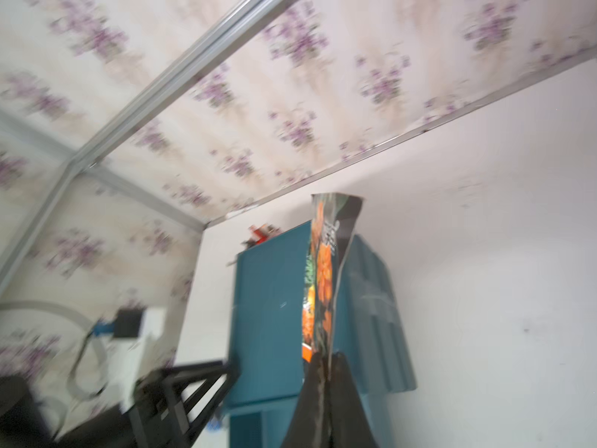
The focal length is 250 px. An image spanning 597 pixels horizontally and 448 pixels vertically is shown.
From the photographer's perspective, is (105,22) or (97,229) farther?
(97,229)

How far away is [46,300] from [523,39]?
3.774ft

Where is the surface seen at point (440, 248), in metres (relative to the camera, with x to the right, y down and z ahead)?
(0.268, 0.043, 0.448)

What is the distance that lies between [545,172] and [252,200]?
0.748m

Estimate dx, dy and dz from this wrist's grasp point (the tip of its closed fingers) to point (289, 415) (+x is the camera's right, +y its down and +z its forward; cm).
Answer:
(-2.0, 20.0, 26.1)

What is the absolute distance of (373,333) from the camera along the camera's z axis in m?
0.302

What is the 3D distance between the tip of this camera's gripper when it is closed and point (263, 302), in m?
0.268

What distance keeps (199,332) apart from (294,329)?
0.528 meters

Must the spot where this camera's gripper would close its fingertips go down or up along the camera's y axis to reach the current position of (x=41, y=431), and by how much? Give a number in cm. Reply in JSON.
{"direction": "down", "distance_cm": 11.0}

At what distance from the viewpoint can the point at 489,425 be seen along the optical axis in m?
0.317

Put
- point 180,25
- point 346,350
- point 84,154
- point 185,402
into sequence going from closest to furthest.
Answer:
point 346,350 < point 185,402 < point 180,25 < point 84,154

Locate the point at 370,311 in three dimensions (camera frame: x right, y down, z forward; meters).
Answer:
(0.095, 0.105, 0.317)

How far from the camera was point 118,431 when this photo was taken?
10.13 inches

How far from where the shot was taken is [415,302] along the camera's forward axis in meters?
0.434

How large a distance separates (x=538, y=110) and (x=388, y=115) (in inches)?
11.62

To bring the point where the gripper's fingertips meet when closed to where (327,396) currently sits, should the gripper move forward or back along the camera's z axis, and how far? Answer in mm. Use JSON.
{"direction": "back", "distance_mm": 23}

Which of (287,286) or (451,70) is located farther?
(451,70)

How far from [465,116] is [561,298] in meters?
0.394

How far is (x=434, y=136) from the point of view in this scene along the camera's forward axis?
1.842ft

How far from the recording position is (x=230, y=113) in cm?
62.4

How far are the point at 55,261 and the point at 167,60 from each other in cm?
51.4

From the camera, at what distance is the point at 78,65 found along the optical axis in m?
0.557

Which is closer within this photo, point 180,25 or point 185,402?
point 185,402

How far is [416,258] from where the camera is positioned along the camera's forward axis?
465mm

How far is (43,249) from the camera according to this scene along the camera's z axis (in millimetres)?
645

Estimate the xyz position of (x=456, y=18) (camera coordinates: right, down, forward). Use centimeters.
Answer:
(29.9, -36.0, 44.5)

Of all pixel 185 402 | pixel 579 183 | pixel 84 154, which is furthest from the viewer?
pixel 84 154
